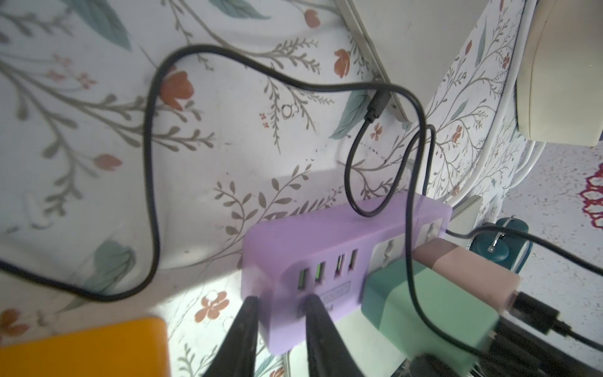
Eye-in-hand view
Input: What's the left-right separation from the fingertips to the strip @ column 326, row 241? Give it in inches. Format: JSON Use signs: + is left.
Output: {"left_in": -0.7}
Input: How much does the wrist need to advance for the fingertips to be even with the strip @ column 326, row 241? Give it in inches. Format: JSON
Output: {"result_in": 0.4}
